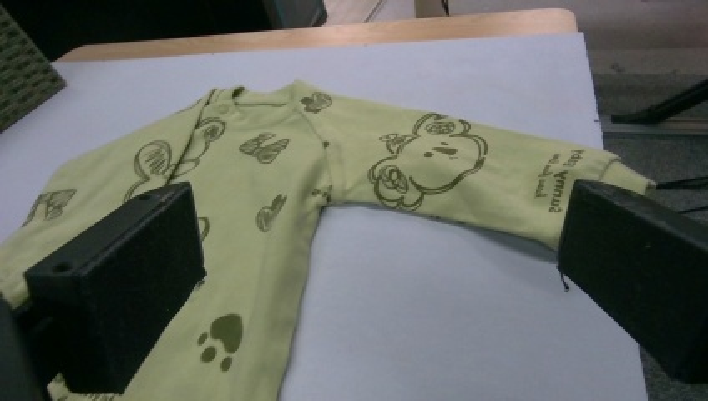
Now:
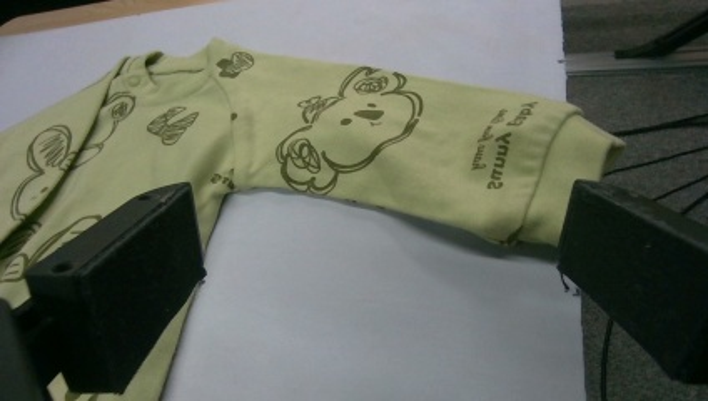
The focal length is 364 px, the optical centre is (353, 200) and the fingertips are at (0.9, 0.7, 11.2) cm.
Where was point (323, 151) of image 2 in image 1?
[410, 176]
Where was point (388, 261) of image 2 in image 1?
[471, 263]
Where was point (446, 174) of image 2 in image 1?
[515, 200]
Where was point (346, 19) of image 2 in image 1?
[410, 73]
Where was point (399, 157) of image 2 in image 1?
[478, 185]
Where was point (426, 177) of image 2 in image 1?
[502, 200]
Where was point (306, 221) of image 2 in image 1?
[395, 231]
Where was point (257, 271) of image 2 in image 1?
[358, 268]
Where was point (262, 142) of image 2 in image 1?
[352, 166]
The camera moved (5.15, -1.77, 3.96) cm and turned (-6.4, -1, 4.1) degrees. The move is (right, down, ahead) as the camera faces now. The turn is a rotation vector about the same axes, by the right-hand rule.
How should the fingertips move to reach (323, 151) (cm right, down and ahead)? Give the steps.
Same point in image 1: (410, 176)
Lens distortion: small
Without the rotation = (410, 176) rotated by (6.4, 1, -4.1) degrees = (414, 130)
Parallax in x = 414 - 323 = 91 px
Pixels from centre = 414 - 353 = 61 px
Depth = (focal length * move right - pixels from centre * move ahead) / parallax = (364 * 5.15 - 61 * 3.96) / 91 = (1874.6 - 241.56) / 91 = 1633.04 / 91 = 17.9 cm
Right of the camera = (x - centre x) * depth / focal length = (323 - 353) * 17.9 / 364 = -1.5 cm
Down from the camera = (y - centre y) * depth / focal length = (151 - 200) * 17.9 / 364 = -2.4 cm
From the fingertips = (right, down, depth) - fingertips = (-1.5, -2.4, 17.9) - (0.9, 0.7, 11.2) = (-2.4, -3.1, 6.7) cm
Between the fingers? no
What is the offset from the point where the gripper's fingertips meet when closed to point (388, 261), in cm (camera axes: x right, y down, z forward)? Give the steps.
Same point in image 1: (471, 263)
Lens distortion: small
Without the rotation = (471, 263) rotated by (6.4, 1, -4.1) degrees = (479, 213)
Parallax in x = 479 - 388 = 91 px
Pixels from centre = 479 - 353 = 126 px
Depth = (focal length * move right - pixels from centre * move ahead) / parallax = (364 * 5.15 - 126 * 3.96) / 91 = (1874.6 - 498.96) / 91 = 1375.64 / 91 = 15.1 cm
Right of the camera = (x - centre x) * depth / focal length = (388 - 353) * 15.1 / 364 = 1.5 cm
Down from the camera = (y - centre y) * depth / focal length = (261 - 200) * 15.1 / 364 = 2.5 cm
From the fingertips = (right, down, depth) - fingertips = (1.5, 2.5, 15.1) - (0.9, 0.7, 11.2) = (0.6, 1.8, 3.9) cm
Between the fingers? no
